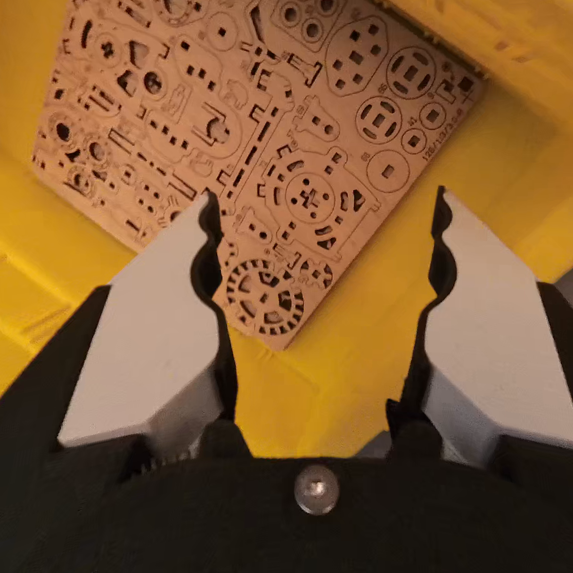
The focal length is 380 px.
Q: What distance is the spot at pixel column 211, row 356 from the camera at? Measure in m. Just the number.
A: 0.078
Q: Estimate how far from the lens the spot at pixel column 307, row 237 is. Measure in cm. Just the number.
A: 18.3
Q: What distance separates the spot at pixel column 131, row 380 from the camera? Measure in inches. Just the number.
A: 3.0
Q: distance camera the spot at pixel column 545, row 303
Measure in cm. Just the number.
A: 7.9
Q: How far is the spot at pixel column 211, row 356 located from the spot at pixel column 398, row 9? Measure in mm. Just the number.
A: 136
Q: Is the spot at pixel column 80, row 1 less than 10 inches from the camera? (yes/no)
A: yes
